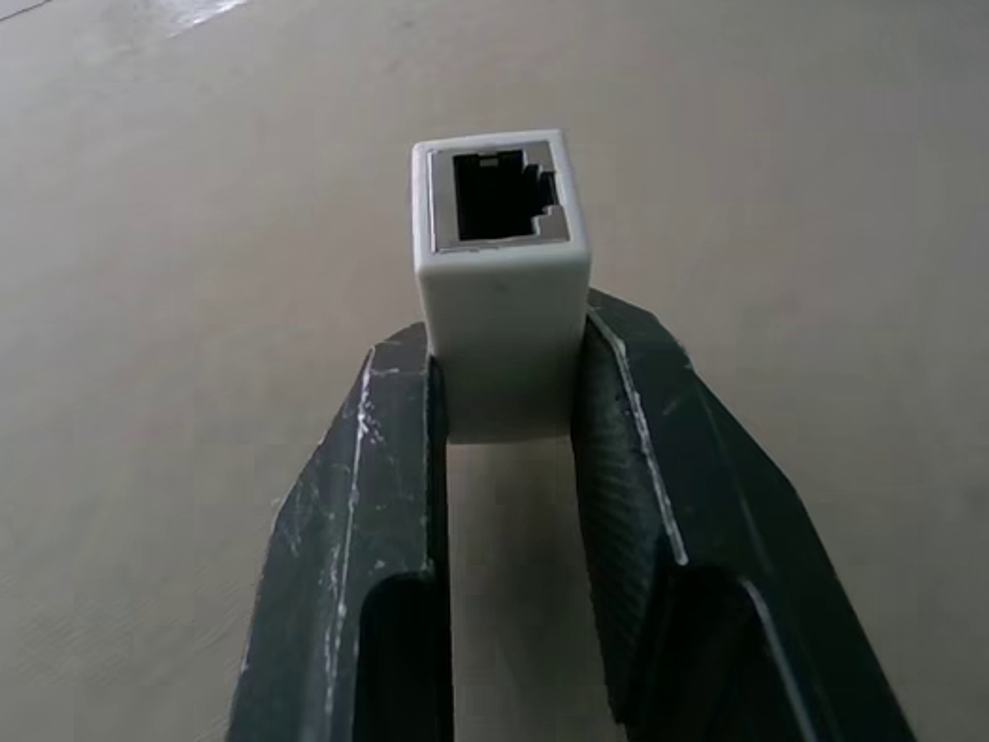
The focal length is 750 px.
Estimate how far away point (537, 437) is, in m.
0.10
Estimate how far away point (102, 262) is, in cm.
14.7
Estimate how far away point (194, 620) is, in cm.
9.8
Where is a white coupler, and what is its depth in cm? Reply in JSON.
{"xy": [496, 266], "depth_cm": 7.7}
